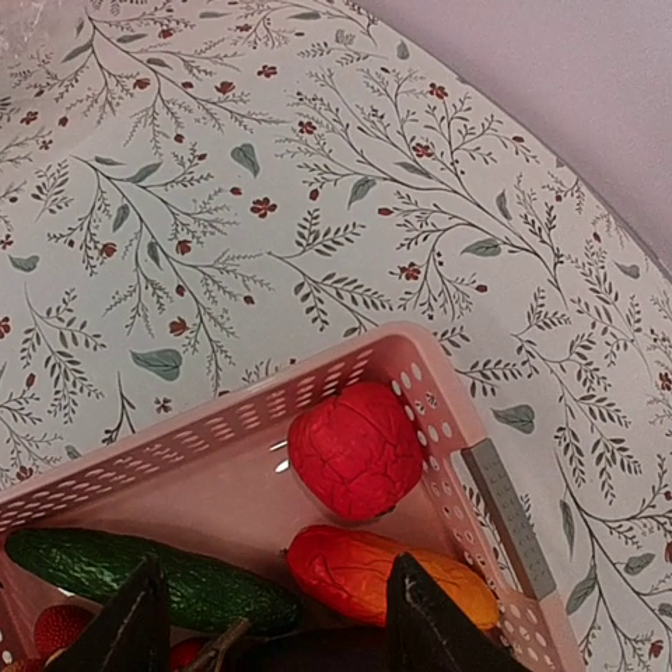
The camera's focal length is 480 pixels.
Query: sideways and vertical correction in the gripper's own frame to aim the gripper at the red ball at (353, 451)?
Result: Right: 3.6 cm / down: 4.9 cm.
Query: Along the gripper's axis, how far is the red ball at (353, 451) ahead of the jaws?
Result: 10.2 cm.
